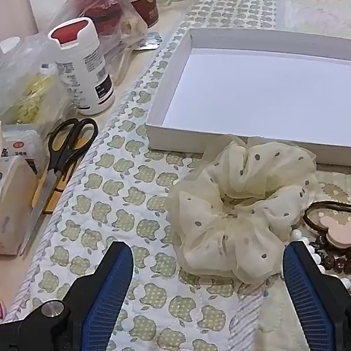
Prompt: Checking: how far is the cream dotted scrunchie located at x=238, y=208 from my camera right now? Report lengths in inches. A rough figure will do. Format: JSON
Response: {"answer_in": 9}

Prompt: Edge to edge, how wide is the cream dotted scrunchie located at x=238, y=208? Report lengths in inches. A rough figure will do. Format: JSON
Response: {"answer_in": 4}

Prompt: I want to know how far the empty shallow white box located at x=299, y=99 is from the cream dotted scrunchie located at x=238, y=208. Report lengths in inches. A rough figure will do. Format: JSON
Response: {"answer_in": 7}

